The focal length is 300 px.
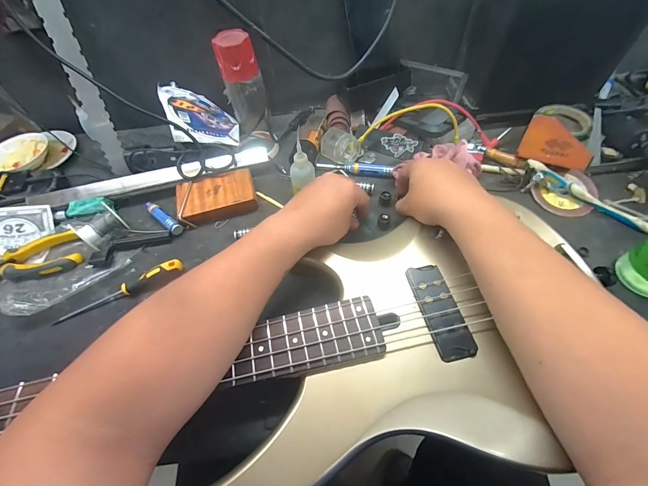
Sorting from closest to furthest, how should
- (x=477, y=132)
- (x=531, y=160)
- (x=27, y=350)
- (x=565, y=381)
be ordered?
(x=565, y=381), (x=27, y=350), (x=531, y=160), (x=477, y=132)

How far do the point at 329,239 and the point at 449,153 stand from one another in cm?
25.7

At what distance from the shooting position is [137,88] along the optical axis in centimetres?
54.6

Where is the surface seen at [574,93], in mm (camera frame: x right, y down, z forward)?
(445, -265, 531)

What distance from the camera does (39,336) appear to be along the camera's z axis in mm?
391

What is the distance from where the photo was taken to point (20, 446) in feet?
0.636

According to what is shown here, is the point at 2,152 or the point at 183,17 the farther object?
the point at 2,152

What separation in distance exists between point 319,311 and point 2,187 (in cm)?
57.6

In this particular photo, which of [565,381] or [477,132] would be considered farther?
[477,132]

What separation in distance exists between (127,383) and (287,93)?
0.576m

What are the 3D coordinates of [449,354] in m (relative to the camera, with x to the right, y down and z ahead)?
(0.129, 0.115, 0.307)

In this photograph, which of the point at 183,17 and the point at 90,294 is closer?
the point at 90,294

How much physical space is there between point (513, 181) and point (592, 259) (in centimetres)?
15.8

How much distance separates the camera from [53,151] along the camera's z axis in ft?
1.927

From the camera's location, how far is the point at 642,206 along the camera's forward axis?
1.536 feet

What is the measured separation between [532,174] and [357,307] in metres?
0.374

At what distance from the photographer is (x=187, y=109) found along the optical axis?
0.527 meters

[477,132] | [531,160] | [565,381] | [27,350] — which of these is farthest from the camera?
[477,132]

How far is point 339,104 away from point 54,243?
0.545 meters

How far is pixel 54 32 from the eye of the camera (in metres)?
0.434

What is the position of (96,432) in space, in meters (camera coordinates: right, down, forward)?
(-0.156, 0.130, 0.204)

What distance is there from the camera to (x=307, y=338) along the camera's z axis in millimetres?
312

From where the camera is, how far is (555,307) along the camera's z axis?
24.7 centimetres
